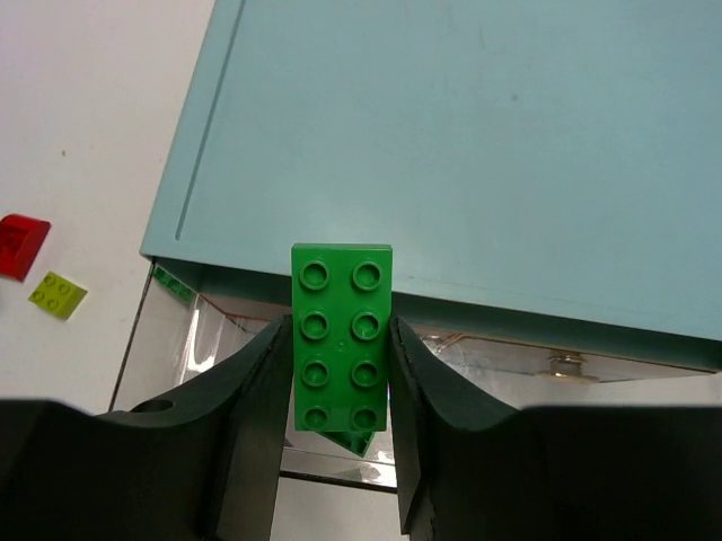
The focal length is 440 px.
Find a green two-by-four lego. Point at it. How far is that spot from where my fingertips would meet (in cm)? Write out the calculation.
Where the fingertips would meet: pixel (342, 326), depth ≈ 14.9 cm
Green two-by-four lego: pixel (341, 349), depth ≈ 14.3 cm
Ahead = object depth - fingertip depth = 14.3 - 14.9 = -0.6 cm
Right of the fingertips ≈ 0.0 cm
Down from the fingertips ≈ 0.7 cm
Distance = sqrt(ahead^2 + right^2 + down^2) = sqrt((-0.6)^2 + 0.0^2 + 0.7^2) = 0.9 cm
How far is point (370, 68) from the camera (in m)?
0.228
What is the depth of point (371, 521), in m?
0.377
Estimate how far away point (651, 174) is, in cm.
21.9
